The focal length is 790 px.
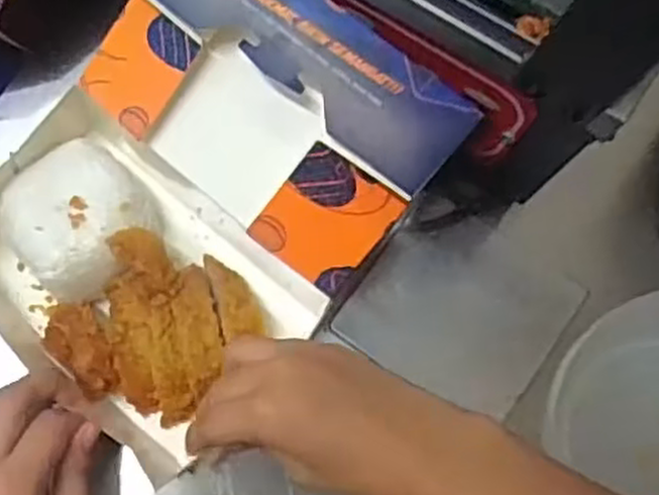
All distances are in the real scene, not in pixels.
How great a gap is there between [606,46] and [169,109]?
24.0 cm

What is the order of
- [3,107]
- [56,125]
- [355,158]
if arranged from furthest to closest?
1. [3,107]
2. [56,125]
3. [355,158]

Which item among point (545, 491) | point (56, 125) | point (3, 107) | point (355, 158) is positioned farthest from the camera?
point (3, 107)

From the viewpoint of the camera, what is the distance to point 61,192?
39.4cm

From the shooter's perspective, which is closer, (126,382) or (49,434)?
(49,434)

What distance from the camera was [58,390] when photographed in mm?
355

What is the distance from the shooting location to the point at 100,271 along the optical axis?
396 millimetres

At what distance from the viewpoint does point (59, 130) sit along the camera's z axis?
414 mm

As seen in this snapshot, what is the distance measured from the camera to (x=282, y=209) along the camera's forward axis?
0.380m

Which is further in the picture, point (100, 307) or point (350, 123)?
point (100, 307)

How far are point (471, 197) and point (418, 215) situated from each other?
0.030 m

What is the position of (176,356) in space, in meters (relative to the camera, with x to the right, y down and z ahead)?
(-0.080, 0.056, 0.399)

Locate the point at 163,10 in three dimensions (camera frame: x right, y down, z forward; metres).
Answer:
(-0.081, -0.115, 0.378)

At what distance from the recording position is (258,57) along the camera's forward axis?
371 millimetres

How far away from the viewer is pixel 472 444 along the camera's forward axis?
1.035 ft

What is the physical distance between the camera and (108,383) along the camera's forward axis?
39.1 centimetres

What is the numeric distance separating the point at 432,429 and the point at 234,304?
13.6 cm

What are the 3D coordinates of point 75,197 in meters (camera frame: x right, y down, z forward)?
(-0.132, -0.026, 0.395)

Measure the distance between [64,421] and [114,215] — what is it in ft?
0.365

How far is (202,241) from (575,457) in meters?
0.227

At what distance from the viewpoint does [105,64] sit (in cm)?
39.9

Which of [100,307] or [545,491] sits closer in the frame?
[545,491]

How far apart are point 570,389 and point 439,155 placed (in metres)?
0.158
